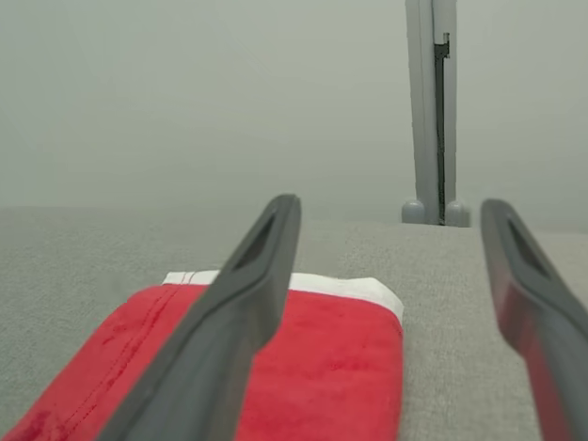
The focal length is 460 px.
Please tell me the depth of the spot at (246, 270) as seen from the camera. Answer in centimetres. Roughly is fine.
That's 9 centimetres.
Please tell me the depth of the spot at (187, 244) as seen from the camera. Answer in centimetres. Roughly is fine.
That's 46 centimetres.
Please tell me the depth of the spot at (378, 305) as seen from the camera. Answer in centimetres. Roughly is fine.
That's 27 centimetres.
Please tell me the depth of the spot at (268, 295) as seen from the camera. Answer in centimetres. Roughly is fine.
That's 9 centimetres.
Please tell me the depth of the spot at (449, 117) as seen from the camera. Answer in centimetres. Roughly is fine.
That's 62 centimetres.
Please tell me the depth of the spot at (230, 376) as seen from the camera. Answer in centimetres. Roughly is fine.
That's 7 centimetres.
